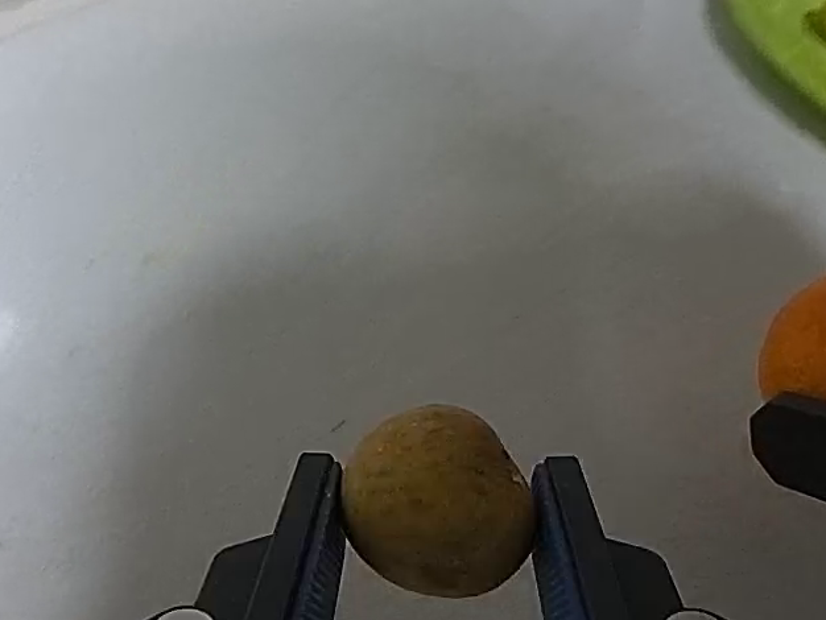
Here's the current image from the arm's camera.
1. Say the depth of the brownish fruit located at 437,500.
10 centimeters
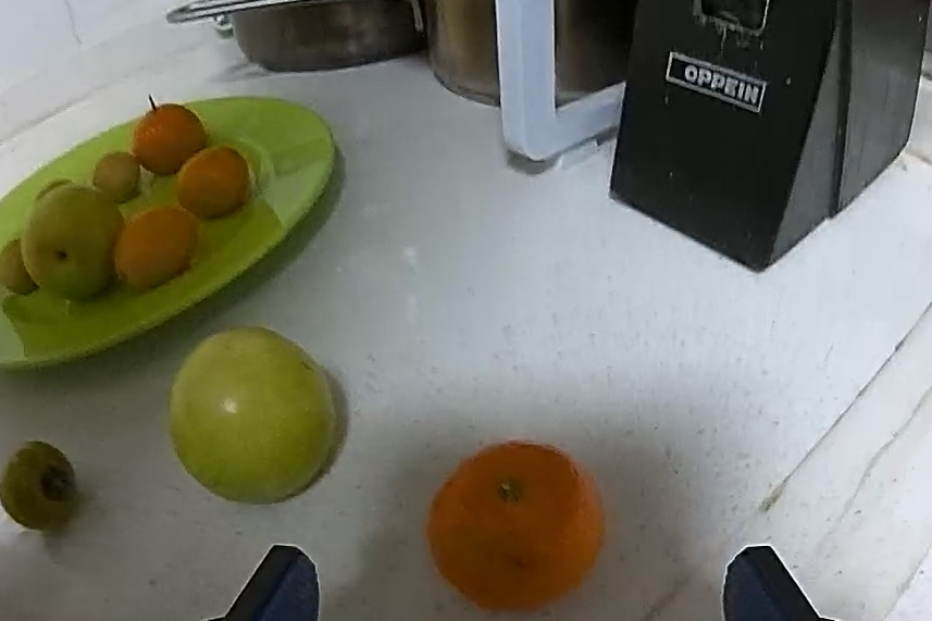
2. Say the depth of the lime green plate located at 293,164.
30 centimeters
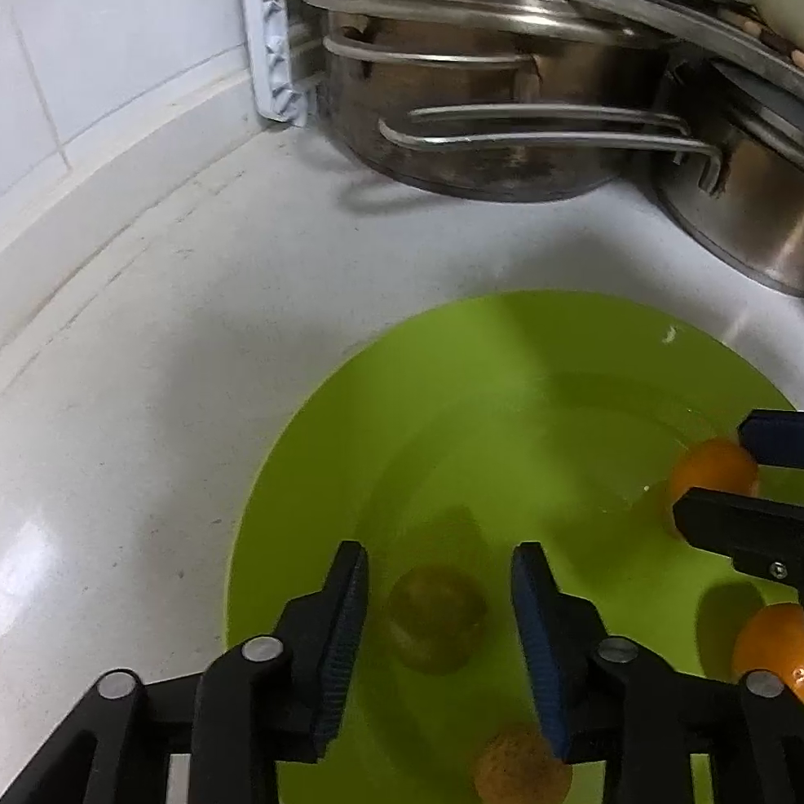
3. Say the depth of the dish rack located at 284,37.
21 centimeters
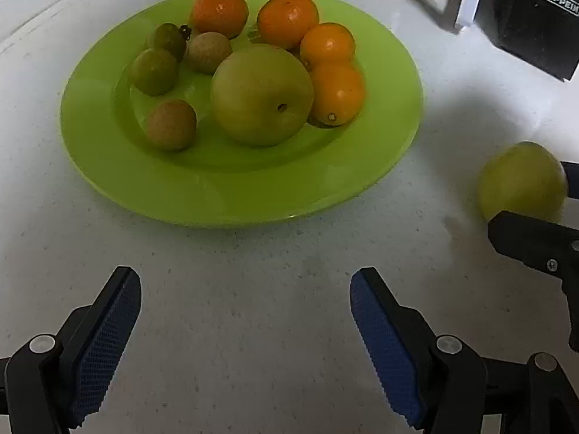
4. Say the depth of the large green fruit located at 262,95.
16 centimeters
